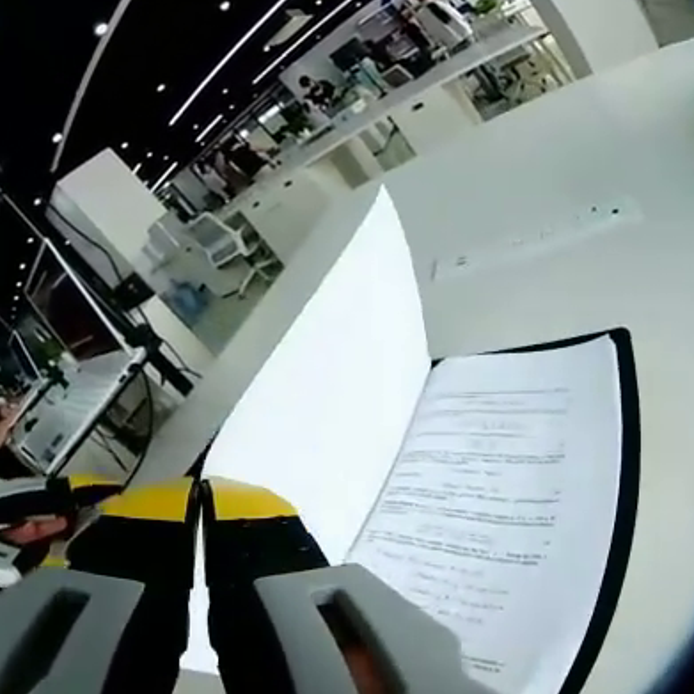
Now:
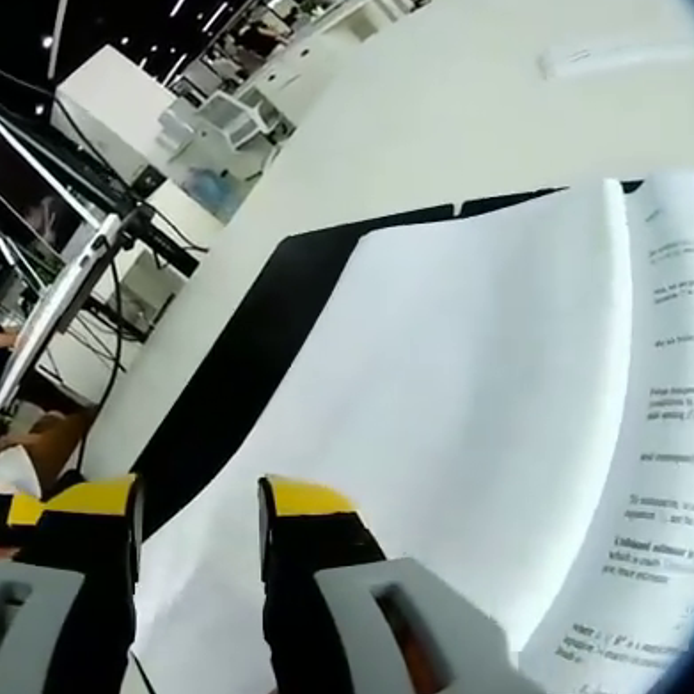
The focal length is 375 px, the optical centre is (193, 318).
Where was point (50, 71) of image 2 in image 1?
[53, 166]
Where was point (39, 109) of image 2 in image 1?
[37, 201]
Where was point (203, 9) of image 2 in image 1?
[199, 120]
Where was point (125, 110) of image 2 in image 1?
[117, 216]
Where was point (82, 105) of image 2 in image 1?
[78, 205]
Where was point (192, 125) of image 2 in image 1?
[178, 240]
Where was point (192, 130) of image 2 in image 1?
[178, 244]
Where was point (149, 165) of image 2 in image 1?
[134, 273]
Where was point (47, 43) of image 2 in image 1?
[56, 139]
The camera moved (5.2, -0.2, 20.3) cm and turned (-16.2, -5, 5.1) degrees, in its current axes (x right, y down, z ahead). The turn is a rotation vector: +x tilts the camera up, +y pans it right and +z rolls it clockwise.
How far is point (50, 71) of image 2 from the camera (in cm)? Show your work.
In image 1: (53, 166)
Lens distortion: too large to triangulate
Depth by eye ~ 344.7 cm
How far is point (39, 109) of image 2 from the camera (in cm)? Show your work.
In image 1: (37, 201)
Lens distortion: too large to triangulate
Depth by eye ~ 382.6 cm
